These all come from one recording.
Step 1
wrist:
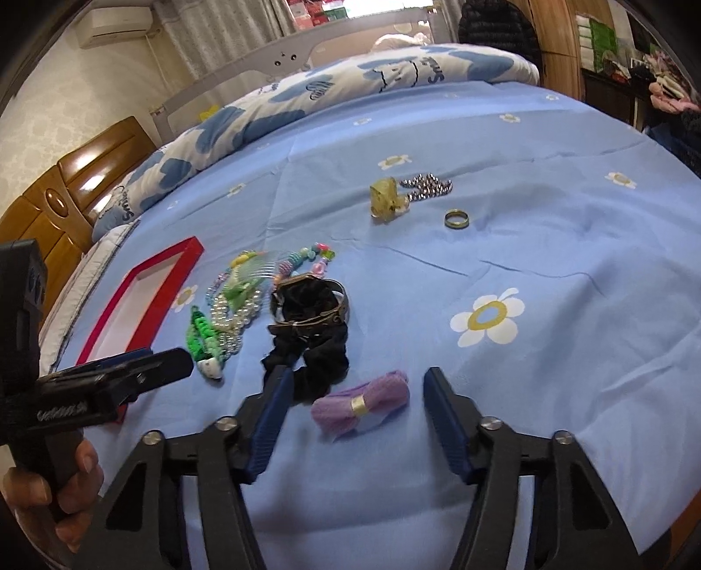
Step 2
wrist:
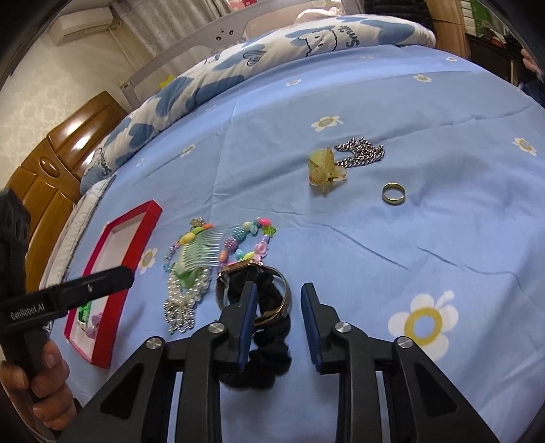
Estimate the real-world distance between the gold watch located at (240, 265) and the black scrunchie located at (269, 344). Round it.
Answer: About 3 in.
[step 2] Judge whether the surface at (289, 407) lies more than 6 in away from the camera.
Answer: No.
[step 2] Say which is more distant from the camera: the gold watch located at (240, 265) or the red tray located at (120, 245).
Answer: The red tray.
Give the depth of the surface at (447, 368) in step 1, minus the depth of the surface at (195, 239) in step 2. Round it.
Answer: -2 in.
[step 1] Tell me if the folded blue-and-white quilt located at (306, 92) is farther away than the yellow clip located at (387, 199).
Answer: Yes.
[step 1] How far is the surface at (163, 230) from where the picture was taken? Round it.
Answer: About 20 in.
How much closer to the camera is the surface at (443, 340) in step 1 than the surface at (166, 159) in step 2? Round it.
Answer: 13 in.
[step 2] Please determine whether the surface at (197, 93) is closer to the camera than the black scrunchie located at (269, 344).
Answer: No.
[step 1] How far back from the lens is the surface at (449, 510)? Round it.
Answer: About 4 in.
